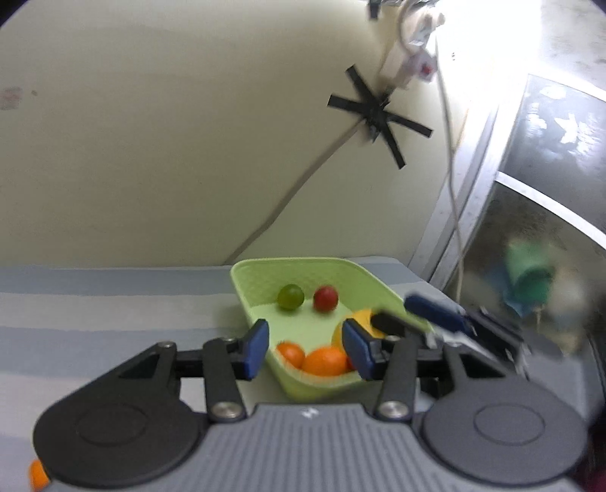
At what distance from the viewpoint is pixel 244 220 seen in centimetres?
37.5

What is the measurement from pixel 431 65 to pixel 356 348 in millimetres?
384

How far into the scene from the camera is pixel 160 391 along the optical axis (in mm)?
61

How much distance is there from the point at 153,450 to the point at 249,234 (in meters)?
0.36

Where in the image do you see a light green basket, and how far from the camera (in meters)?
[352,273], 0.357 meters

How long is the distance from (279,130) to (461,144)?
40.7 centimetres

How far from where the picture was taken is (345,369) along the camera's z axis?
0.662 feet

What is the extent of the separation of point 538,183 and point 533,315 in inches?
10.52

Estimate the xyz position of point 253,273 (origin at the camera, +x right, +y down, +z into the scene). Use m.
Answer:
(-0.060, 0.014, 0.300)

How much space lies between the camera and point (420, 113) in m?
0.42

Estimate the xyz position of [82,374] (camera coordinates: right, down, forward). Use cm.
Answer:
(-18.3, 9.2, 15.8)

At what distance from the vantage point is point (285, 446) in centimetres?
4.8

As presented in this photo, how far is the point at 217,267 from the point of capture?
0.38m

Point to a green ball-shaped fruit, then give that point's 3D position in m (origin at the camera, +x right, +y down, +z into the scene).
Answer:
[290, 297], at (-0.021, 0.041, 0.307)

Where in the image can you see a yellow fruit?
(361,318)

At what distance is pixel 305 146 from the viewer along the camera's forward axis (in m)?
0.36

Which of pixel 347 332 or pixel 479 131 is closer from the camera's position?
pixel 347 332

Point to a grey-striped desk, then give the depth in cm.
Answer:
[113,310], 23.6 cm

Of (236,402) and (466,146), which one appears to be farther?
(466,146)

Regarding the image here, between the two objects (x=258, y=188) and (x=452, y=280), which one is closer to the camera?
(x=258, y=188)

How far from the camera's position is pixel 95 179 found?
0.795 ft
